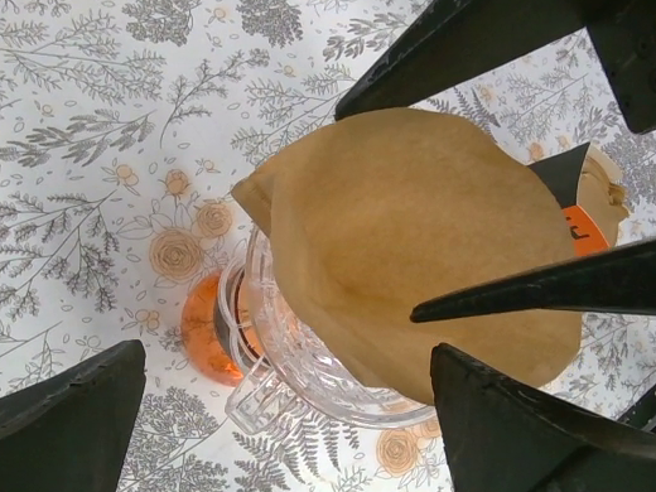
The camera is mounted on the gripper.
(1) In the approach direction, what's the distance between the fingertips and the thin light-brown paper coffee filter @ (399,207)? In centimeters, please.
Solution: Around 4.0 cm to go.
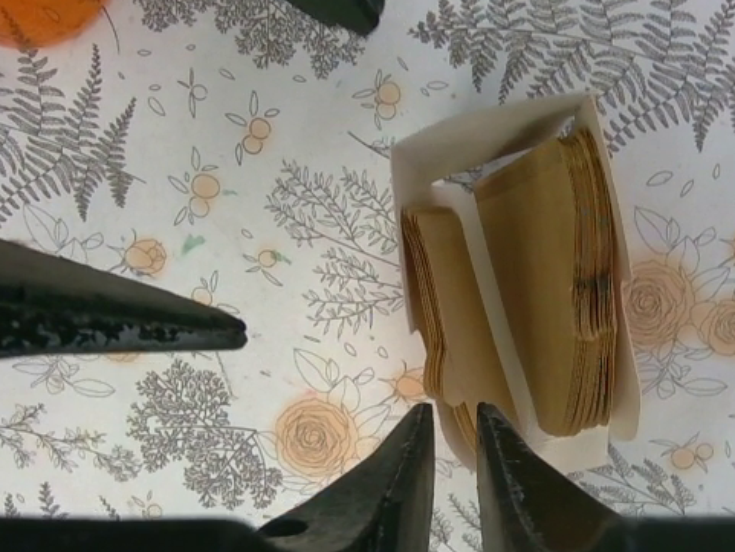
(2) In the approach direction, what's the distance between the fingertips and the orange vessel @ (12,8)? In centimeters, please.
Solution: Around 20.4 cm to go.
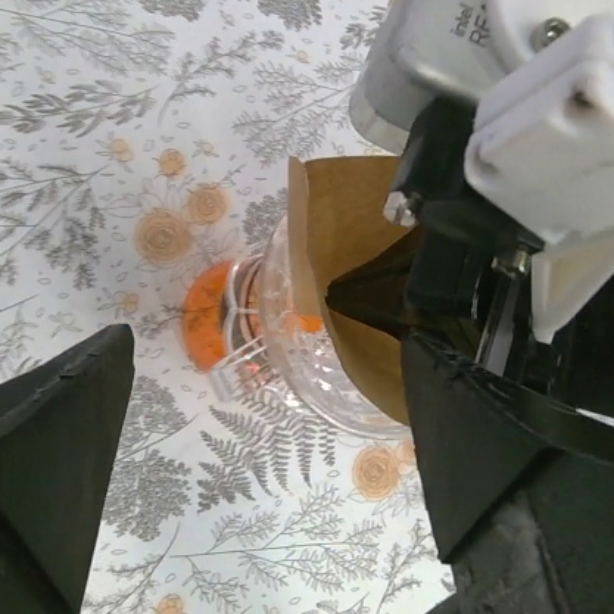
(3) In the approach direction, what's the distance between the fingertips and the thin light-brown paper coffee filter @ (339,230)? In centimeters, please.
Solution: Around 5.0 cm to go.
